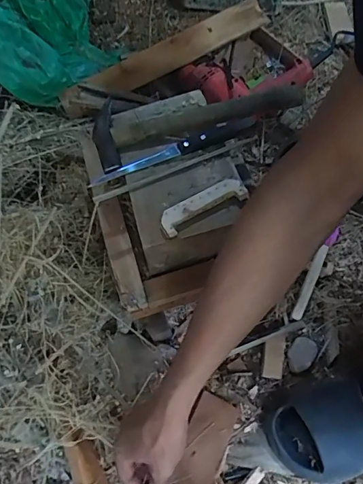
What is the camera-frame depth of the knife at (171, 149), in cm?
46.4
